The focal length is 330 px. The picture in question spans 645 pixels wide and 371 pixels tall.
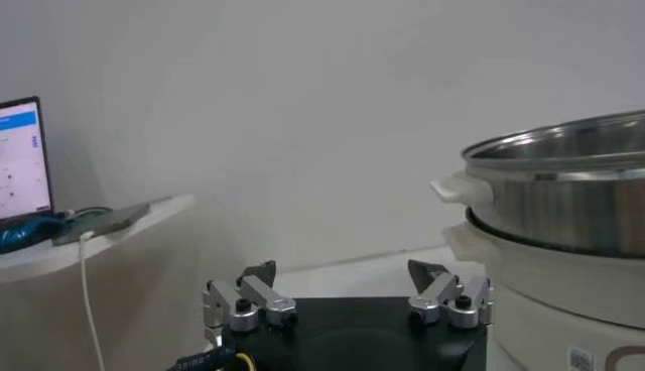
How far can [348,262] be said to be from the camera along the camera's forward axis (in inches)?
27.49

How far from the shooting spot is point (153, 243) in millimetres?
746

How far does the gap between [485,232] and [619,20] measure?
54.8cm

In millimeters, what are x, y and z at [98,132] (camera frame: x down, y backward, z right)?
(-122, -717, -497)

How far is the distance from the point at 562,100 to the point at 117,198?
0.934m

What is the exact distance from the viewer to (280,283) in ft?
2.170

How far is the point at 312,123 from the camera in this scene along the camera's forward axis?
665mm

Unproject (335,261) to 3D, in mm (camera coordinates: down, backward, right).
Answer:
(156, -712, 20)

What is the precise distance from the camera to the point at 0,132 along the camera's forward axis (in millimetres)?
657

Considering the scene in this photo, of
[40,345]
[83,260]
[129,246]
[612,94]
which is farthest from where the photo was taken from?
[40,345]

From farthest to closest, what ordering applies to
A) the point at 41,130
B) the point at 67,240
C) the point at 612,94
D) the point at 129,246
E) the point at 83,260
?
the point at 129,246 → the point at 41,130 → the point at 612,94 → the point at 67,240 → the point at 83,260

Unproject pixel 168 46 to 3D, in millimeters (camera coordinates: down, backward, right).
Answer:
(-288, -670, -320)

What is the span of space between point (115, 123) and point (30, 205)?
224 millimetres

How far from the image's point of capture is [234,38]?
25.69 inches

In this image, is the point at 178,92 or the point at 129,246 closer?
the point at 178,92

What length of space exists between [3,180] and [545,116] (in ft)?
3.471

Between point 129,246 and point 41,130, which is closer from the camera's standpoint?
point 41,130

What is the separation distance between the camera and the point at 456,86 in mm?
623

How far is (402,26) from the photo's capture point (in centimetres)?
61.4

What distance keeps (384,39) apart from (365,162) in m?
0.235

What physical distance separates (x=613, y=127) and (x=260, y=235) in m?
0.614

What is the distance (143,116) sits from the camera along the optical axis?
70.0 centimetres

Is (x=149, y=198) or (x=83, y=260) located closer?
(x=83, y=260)
